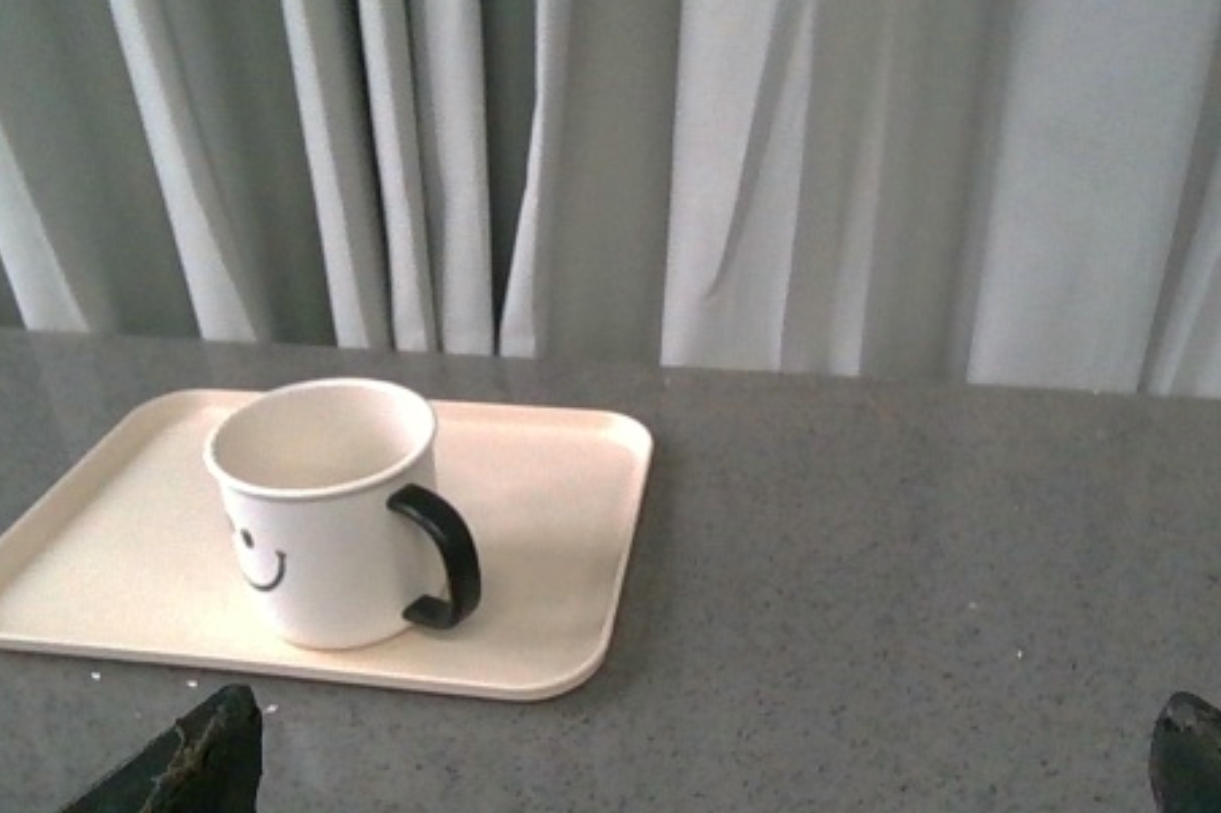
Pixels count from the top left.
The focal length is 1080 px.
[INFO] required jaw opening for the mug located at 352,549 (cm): 8
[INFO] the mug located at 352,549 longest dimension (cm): 12
